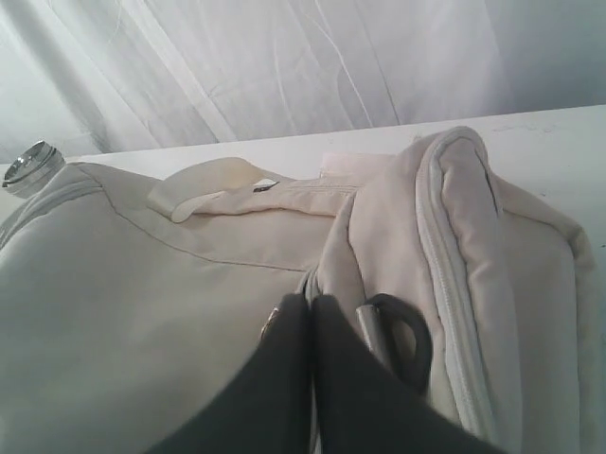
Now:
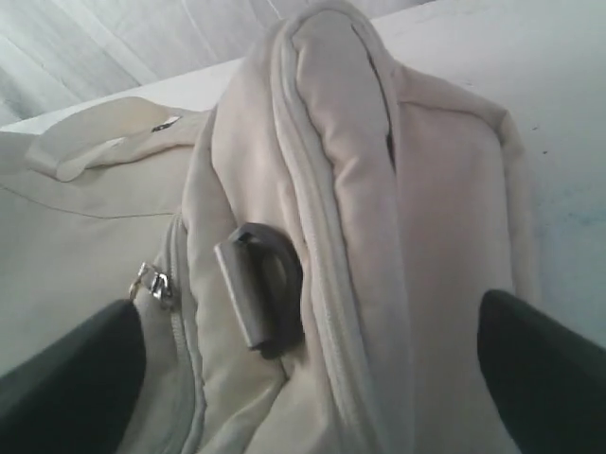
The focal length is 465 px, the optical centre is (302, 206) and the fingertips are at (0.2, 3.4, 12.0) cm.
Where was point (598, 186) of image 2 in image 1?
out of view
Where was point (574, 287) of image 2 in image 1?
out of view
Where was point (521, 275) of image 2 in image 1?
[585, 376]
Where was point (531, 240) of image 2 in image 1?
[598, 347]
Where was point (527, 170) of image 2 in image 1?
[598, 284]
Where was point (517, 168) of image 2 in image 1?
[588, 280]
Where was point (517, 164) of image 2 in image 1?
[589, 276]
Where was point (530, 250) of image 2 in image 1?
[593, 354]
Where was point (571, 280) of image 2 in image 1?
out of view
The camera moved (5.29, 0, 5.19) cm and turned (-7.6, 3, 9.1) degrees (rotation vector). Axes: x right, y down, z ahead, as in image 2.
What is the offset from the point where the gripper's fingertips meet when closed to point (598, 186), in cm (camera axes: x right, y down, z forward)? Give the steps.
Match in image 1: out of view, so can't triangulate
Depth by eye ≈ 28.4 cm
Right of the camera ≈ 17.9 cm
Down from the camera ≈ -1.2 cm
From the fingertips = (right, down, depth) - fingertips = (17.9, -1.2, 28.4) - (0.2, 3.4, 12.0) = (17.7, -4.6, 16.4) cm
Between the fingers? no
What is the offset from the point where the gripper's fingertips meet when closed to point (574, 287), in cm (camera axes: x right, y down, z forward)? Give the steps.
Match in image 1: out of view, so can't triangulate
Depth by eye ≈ 25.6 cm
Right of the camera ≈ 14.8 cm
Down from the camera ≈ 4.4 cm
From the fingertips = (right, down, depth) - fingertips = (14.8, 4.4, 25.6) - (0.2, 3.4, 12.0) = (14.6, 1.0, 13.6) cm
Between the fingers? no
